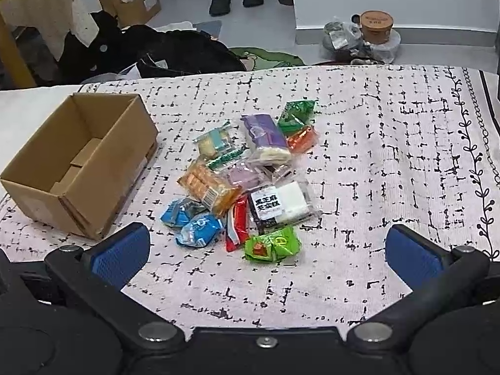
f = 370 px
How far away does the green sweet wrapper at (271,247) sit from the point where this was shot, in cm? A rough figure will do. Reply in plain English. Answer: The green sweet wrapper at (271,247) has a depth from the camera of 38 cm.
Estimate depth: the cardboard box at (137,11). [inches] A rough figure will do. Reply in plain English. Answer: The cardboard box at (137,11) has a depth from the camera of 78 in.
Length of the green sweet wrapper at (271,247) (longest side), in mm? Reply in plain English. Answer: The real-world length of the green sweet wrapper at (271,247) comes to approximately 59 mm.
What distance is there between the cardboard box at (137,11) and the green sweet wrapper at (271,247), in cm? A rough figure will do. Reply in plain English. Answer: The green sweet wrapper at (271,247) lies at a distance from the cardboard box at (137,11) of about 198 cm.
